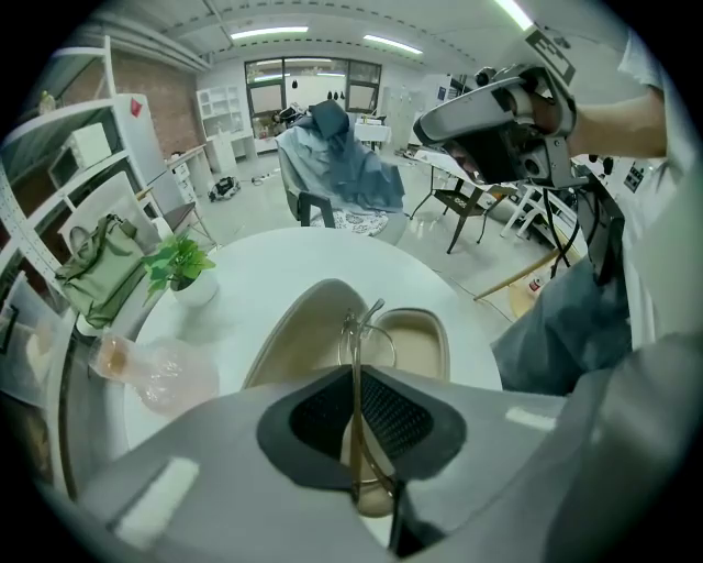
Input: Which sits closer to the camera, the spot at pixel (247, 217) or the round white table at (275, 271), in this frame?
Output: the round white table at (275, 271)
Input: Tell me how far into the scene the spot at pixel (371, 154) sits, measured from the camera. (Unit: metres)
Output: 0.650 metres
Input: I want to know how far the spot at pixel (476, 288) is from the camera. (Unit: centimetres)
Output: 109.2 centimetres
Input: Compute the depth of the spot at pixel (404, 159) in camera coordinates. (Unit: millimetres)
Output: 3201 millimetres
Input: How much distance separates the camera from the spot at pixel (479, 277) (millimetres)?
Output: 1159 millimetres
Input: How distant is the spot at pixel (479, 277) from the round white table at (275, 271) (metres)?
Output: 1.466 metres
